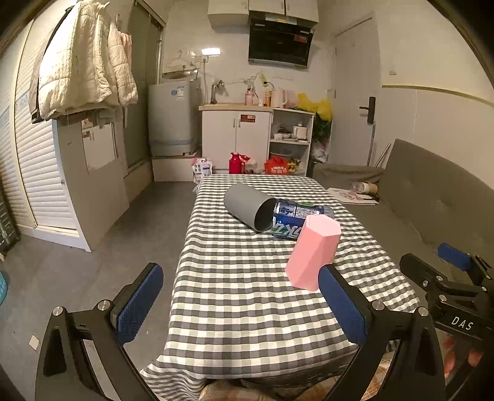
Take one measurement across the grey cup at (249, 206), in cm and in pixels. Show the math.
Real size ≈ 6.9 cm
Opposite edges: (242, 222), (258, 190)
Size in the image = √((258 − 242)² + (222 − 190)²) = 36 px
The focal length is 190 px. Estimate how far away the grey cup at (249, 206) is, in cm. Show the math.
Depth = focal length × real size / size in the image = 190 × 6.9 / 36 = 36.4 cm
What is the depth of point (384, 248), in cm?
61.7
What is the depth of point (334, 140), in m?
1.973
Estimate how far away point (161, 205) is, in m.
1.486
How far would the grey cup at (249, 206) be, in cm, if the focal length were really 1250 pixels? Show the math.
Depth = focal length × real size / size in the image = 1250 × 6.9 / 36 = 239.6 cm
